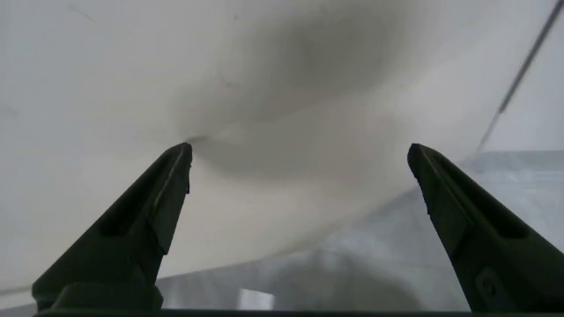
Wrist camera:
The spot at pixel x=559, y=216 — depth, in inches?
21.1
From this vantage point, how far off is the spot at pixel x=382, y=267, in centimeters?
65.7
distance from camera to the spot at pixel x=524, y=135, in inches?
14.1
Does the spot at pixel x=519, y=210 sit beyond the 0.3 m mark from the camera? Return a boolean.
True
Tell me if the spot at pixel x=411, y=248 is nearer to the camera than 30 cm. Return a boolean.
False
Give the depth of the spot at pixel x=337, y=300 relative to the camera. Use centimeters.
68.5
